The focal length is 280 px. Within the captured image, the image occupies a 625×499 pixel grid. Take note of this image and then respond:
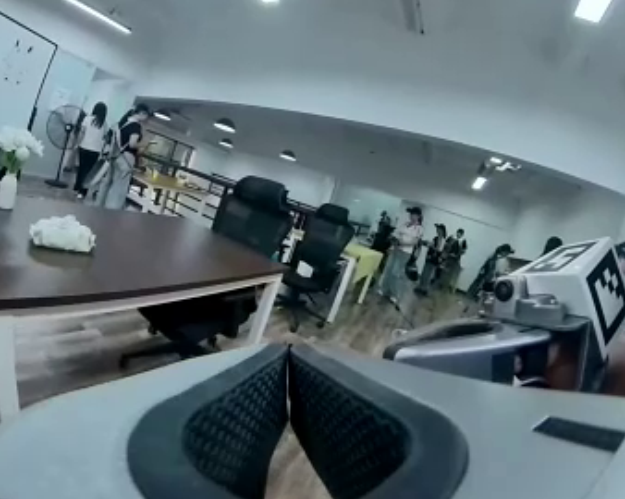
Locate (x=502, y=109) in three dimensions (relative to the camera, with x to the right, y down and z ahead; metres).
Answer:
(2.040, -1.386, 2.440)

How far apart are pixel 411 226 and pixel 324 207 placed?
238.3 centimetres

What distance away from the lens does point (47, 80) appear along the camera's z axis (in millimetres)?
3100

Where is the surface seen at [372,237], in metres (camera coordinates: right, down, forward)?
(1.020, -0.193, 4.726)

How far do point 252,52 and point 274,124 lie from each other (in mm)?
1452

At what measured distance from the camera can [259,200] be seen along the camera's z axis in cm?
153.6

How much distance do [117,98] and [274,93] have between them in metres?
3.797

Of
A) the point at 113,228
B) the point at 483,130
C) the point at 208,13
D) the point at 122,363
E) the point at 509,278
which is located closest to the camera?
the point at 509,278

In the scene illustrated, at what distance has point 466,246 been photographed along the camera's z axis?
4.745 m

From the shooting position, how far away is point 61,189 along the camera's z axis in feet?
12.111

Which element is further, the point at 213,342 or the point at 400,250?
the point at 400,250

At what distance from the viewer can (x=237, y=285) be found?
3.501 feet

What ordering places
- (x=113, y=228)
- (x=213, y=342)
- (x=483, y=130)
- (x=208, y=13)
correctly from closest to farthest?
1. (x=113, y=228)
2. (x=213, y=342)
3. (x=483, y=130)
4. (x=208, y=13)

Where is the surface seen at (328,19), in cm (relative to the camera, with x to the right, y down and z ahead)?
(27.8, -303.8, 296.4)

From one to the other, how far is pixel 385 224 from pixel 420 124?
2.069 metres

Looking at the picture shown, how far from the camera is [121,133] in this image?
282.7cm

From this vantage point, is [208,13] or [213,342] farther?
[208,13]

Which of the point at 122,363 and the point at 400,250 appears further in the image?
the point at 400,250

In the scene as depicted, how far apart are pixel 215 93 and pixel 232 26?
120.8 centimetres

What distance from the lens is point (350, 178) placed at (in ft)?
15.898

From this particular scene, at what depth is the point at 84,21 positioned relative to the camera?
3.080 metres

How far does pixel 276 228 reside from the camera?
1.496 metres

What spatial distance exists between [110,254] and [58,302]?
0.321 meters
